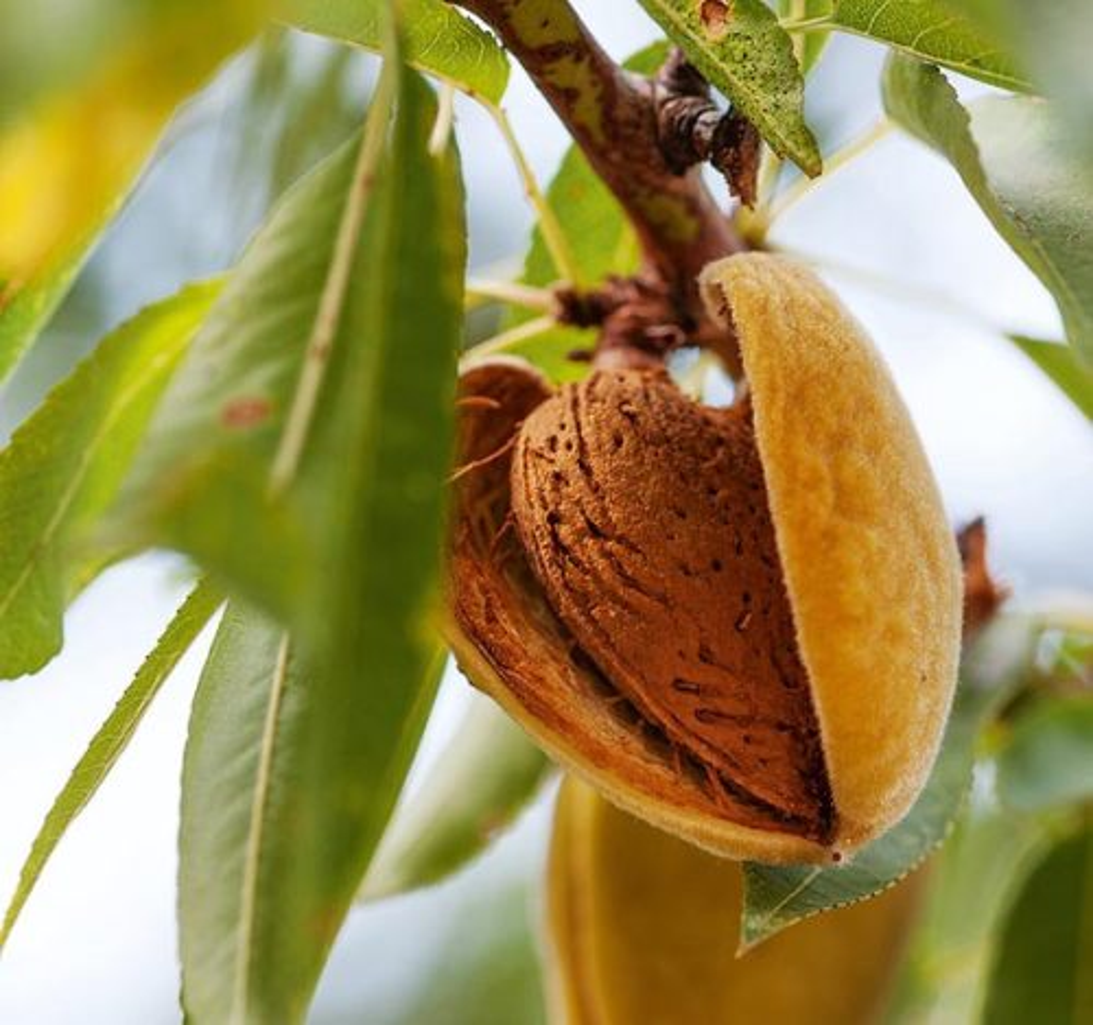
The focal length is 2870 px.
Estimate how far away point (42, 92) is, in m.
0.12
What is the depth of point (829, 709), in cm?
16.8
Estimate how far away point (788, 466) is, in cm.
17.1
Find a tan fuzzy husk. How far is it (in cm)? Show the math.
Position in the image: (851, 534)
Edges: (781, 258), (903, 814)
Span in pixels = sqrt((903 - 781)**2 + (814 - 258)**2) = 569 px
True span ~ 3.4 cm
Distance from the camera = focal length * true span / span in pixels = 2870 * 3.4 / 569 = 17.1 cm
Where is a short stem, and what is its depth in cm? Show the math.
Position in the image: (538, 202)
Edges: (492, 103), (576, 283)
Span in pixels = sqrt((576 - 492)**2 + (283 - 103)**2) = 199 px
True span ~ 1.5 cm
Distance from the camera = focal length * true span / span in pixels = 2870 * 1.5 / 199 = 21.6 cm
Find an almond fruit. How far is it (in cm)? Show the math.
Position in the image: (718, 578)
Edges: (608, 372), (853, 849)
Span in pixels = sqrt((853 - 608)**2 + (849 - 372)**2) = 536 px
True span ~ 3.3 cm
Distance from the camera = focal length * true span / span in pixels = 2870 * 3.3 / 536 = 17.7 cm
